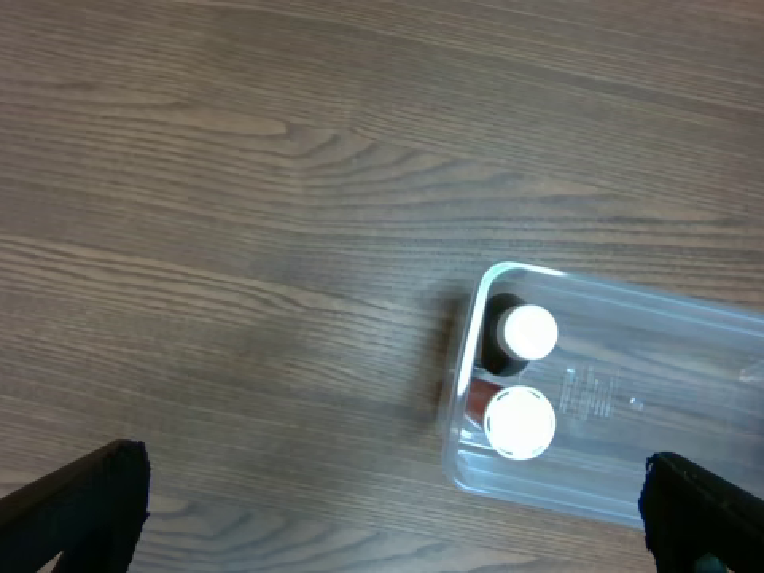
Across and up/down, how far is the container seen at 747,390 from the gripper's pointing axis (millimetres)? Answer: To center the container seen at 747,390 on the tool axis, the gripper moves 278 mm to the right and 178 mm down.
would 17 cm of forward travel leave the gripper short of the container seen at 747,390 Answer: yes
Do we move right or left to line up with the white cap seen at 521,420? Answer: Horizontally, the white cap seen at 521,420 is offset from the gripper to the right.
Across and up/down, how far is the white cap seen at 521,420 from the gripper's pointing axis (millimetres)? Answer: The alignment correction needed for the white cap seen at 521,420 in the gripper's own frame is 60 mm to the right and 90 mm down.
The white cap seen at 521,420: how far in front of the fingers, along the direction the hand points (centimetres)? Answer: The along-axis distance from the fingertips to the white cap seen at 521,420 works out to 11.9 cm.
